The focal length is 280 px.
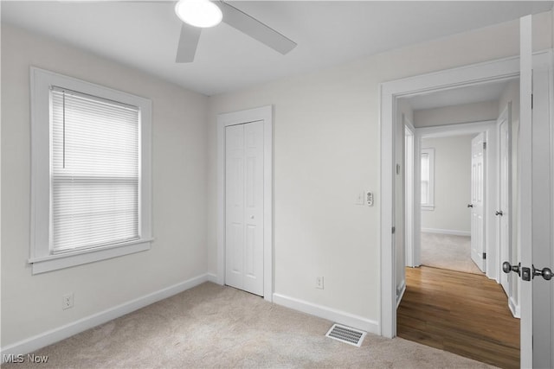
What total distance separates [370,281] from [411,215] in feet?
7.59

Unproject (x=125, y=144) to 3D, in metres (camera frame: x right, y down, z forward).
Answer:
(-1.49, -0.39, 2.80)

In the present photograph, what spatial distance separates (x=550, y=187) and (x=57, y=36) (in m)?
3.35

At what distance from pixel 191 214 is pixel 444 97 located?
361cm

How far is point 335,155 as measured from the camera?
272cm

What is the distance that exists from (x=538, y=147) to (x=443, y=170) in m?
6.35

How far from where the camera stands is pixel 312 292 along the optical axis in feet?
9.38

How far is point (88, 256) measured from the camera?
8.20ft

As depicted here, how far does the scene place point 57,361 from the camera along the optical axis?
2049mm

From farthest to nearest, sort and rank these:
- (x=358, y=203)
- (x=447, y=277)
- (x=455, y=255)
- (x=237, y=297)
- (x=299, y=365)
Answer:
(x=455, y=255) > (x=447, y=277) > (x=237, y=297) > (x=358, y=203) > (x=299, y=365)

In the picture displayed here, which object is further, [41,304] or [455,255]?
[455,255]

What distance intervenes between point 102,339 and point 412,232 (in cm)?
414

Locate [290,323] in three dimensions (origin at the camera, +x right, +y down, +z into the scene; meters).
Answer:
(0.12, 1.30, 2.64)

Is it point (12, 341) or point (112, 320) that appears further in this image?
point (112, 320)

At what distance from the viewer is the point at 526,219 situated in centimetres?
125

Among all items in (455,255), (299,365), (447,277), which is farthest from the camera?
(455,255)

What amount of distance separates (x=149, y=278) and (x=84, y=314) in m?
0.65

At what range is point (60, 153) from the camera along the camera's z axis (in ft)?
7.60

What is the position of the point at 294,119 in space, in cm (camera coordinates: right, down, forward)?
(19, -68, 298)

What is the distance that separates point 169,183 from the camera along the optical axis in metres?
3.23

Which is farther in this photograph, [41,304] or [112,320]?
[112,320]

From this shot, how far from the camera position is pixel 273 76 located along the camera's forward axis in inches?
118

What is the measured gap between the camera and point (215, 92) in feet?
11.7
